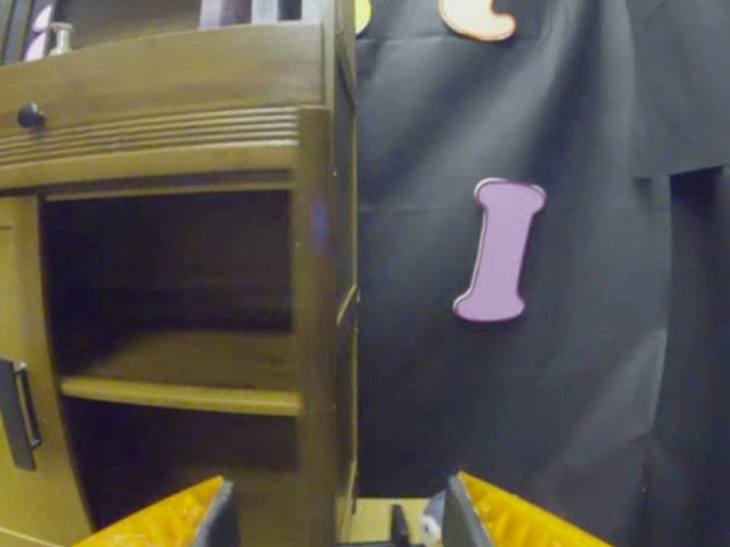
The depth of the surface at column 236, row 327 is 0.747 m.
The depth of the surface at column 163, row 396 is 0.445 m.
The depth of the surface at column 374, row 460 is 1.009 m.
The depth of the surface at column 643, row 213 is 0.960 m.
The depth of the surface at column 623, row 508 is 0.935 m.
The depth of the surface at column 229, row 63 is 0.409 m.
